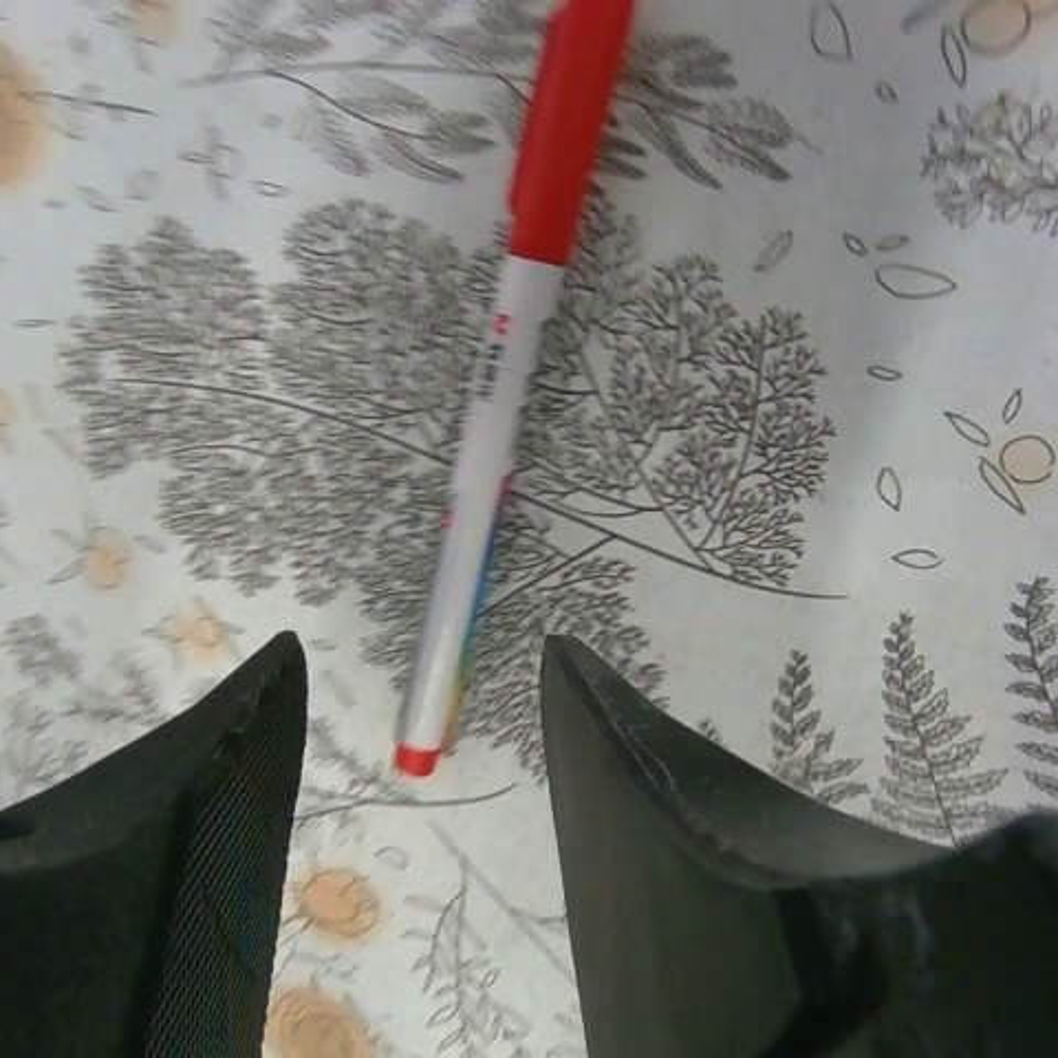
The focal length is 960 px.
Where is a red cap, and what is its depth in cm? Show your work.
Position in the image: (583, 54)
Edges: (528, 117), (600, 134)
Span in pixels = √((600 − 528)² + (134 − 117)²) = 74 px
Real span ≈ 1.2 cm
Distance from the camera = focal length × real span / span in pixels = 960 × 1.2 / 74 = 15.6 cm
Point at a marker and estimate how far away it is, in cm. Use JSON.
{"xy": [556, 170], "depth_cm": 15.0}
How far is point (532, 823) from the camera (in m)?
0.189
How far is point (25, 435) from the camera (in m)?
0.216
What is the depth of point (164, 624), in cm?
21.3
